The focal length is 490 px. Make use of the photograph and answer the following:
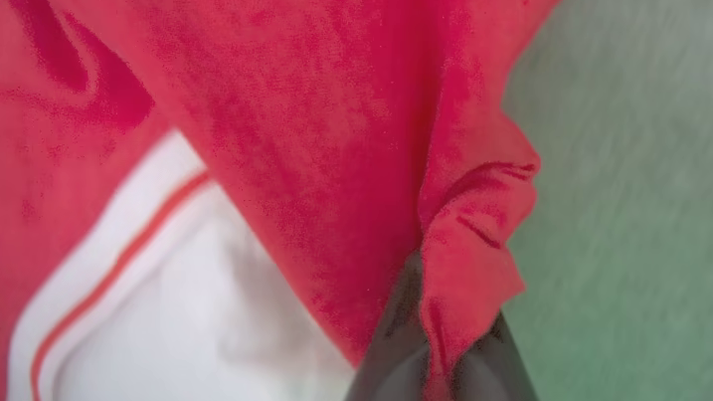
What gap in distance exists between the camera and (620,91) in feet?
0.326

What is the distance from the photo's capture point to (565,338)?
0.363ft

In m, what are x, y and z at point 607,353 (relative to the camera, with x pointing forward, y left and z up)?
(0.108, -0.059, -0.037)

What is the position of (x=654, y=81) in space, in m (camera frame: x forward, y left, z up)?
(0.097, -0.064, 0.026)

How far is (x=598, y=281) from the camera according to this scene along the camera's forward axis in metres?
0.106

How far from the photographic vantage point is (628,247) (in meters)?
0.103

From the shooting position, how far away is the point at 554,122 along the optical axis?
104 mm

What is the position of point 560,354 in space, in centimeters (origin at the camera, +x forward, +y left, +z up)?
(11.2, -4.9, -3.7)

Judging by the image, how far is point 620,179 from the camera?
10.2 cm

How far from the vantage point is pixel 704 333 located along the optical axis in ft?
0.332

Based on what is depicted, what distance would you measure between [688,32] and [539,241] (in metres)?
0.055

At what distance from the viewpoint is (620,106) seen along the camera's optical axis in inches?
3.92

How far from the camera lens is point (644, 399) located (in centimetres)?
10.7
